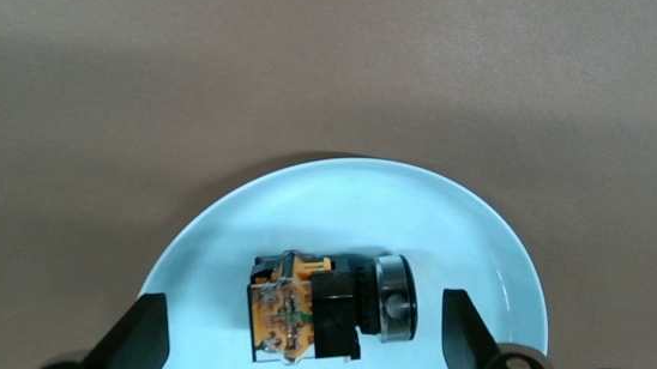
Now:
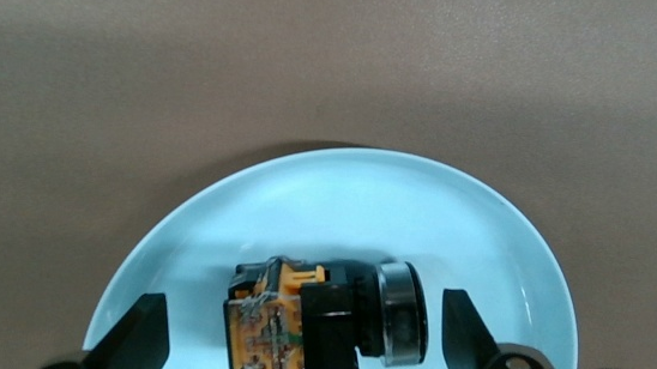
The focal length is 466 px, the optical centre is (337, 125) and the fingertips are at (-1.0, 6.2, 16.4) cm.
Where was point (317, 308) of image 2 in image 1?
[324, 292]
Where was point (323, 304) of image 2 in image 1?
[329, 289]
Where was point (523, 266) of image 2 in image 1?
[501, 261]
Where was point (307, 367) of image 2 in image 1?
[316, 341]
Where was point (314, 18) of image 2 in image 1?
[322, 48]
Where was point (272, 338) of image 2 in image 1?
[287, 316]
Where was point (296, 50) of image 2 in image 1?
[306, 75]
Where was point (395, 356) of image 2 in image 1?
[389, 333]
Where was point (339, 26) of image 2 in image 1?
[343, 55]
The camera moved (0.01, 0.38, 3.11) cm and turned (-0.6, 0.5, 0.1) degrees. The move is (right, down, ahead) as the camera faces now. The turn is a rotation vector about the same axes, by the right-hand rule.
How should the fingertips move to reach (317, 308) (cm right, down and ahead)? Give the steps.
Same point in image 1: (324, 292)
Lens distortion: small
Corrected for the turn = (324, 292) rotated by (0.6, -0.5, -0.1) degrees = (320, 287)
Disparity in y = 287 - 308 = -21 px
Pixels from centre = 287 - 125 = 162 px
Depth = (focal length × move down - pixels from centre × move ahead) / disparity = (466 × 0.38 - 162 × 3.11) / (-21) = (177.08 - 503.82) / (-21) = -326.74 / (-21) = 15.6 cm
Right of the camera = (x - centre x) × depth / focal length = (317 - 337) × 15.6 / 466 = -0.7 cm
Down from the camera = (y - centre y) × depth / focal length = (308 - 125) × 15.6 / 466 = 6.1 cm
Offset = (right, down, depth) - fingertips = (-0.7, 6.1, 15.6) - (-1.0, 6.2, 16.4) = (0.3, -0.1, -0.8) cm
Between the fingers? yes
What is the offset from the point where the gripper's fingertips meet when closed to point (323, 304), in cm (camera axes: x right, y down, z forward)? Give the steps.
Same point in image 1: (329, 289)
Lens distortion: small
Corrected for the turn = (329, 289) rotated by (0.6, -0.5, -0.1) degrees = (325, 284)
Disparity in y = 284 - 304 = -20 px
Pixels from centre = 284 - 125 = 159 px
Depth = (focal length × move down - pixels from centre × move ahead) / disparity = (466 × 0.38 - 159 × 3.11) / (-20) = (177.08 - 494.49) / (-20) = -317.41 / (-20) = 15.9 cm
Right of the camera = (x - centre x) × depth / focal length = (323 - 337) × 15.9 / 466 = -0.5 cm
Down from the camera = (y - centre y) × depth / focal length = (304 - 125) × 15.9 / 466 = 6.1 cm
Offset = (right, down, depth) - fingertips = (-0.5, 6.1, 15.9) - (-1.0, 6.2, 16.4) = (0.5, -0.1, -0.5) cm
Between the fingers? yes
